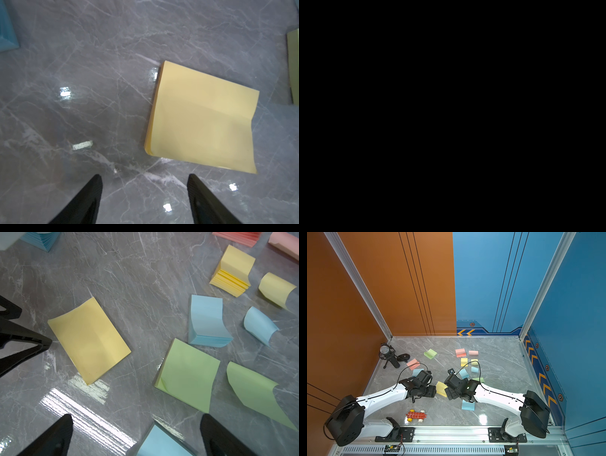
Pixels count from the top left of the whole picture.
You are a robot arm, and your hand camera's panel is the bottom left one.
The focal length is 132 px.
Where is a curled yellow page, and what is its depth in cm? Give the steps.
Pixel: (277, 288)
Opposite edges: (271, 301), (282, 278)
Size in pixels = √((282 - 271)² + (301 - 278)²) = 25 px
True size ≈ 4.1 cm
Distance from the camera = focal length × true size / size in pixels = 132 × 4.1 / 25 = 21.6 cm
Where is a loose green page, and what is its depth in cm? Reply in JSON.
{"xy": [258, 393], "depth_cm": 19.8}
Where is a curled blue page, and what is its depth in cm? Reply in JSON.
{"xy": [259, 324], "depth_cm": 21.8}
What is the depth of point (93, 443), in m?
0.189
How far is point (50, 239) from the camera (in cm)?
22.4
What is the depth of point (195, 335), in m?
0.189
